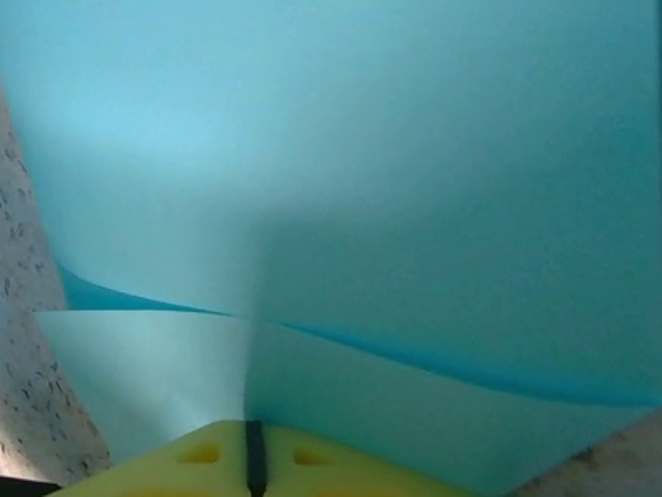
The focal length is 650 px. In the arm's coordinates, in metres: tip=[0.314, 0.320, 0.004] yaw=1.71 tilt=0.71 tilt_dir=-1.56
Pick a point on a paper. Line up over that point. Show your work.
Paper: at (327, 61)
Spot straight below the gripper: (266, 449)
Error right in the image ≈ 0.010 m
Error up in the image ≈ 0.056 m
Image right, in the arm's axes = (cos(yaw), sin(yaw)) = (cos(1.71), sin(1.71)) = (-0.139, 0.990)
Image up, in the arm's axes = (-sin(yaw), cos(yaw)) = (-0.990, -0.139)
Move = error right × image right + error up × image up = 0.010 × (-0.139, 0.990) + 0.056 × (-0.990, -0.139) = (-0.057, 0.002) m
Goal = tip + move = (0.314, 0.320) + (-0.057, 0.002) = (0.257, 0.322) m
Distance to move = √((-0.057)² + 0.002²) = 0.057 m
Already lined up (within 0.02 m)? 0.057 ≥ 0.02, so no
